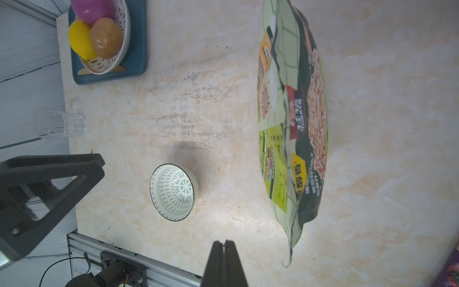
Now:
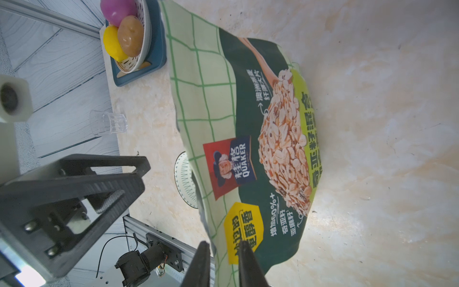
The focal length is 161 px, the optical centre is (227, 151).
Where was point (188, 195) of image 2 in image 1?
[163, 208]
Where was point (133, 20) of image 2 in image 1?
[111, 23]
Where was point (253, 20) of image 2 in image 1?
[237, 55]
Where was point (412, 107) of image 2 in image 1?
[347, 144]
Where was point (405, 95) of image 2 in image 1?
[344, 135]
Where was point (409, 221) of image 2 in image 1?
[345, 225]
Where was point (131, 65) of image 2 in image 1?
[101, 66]
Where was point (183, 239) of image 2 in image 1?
[150, 254]
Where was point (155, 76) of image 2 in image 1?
[130, 82]
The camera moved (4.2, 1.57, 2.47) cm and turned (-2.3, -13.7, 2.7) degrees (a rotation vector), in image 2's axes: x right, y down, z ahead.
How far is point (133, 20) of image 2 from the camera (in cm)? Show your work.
In image 1: (111, 23)
Lens distortion: small, but non-square pixels can throw off triangulation
Estimated depth ≈ 38.4 cm
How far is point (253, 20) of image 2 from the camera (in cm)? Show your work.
In image 1: (237, 55)
Lens distortion: small, but non-square pixels can throw off triangulation
Estimated depth ≈ 27.3 cm
